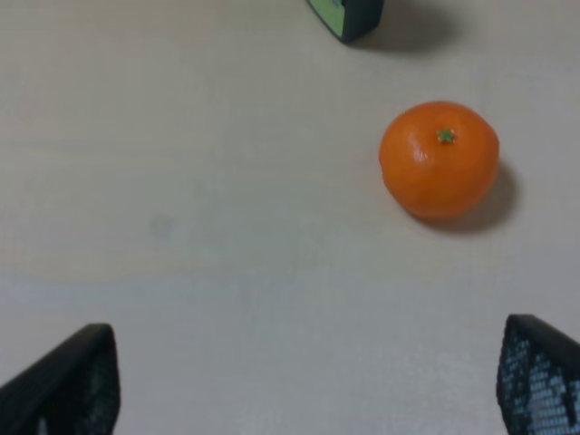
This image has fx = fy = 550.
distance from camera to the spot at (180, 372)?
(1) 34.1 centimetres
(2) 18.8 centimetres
1
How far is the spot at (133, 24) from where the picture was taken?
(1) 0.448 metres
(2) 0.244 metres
1
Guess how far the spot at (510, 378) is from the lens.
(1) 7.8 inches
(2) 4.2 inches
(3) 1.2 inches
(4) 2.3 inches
2
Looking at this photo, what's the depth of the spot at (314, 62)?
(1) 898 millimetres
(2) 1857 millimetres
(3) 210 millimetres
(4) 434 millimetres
4
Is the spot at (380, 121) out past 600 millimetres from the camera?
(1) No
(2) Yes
1
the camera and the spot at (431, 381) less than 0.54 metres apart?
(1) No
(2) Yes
2
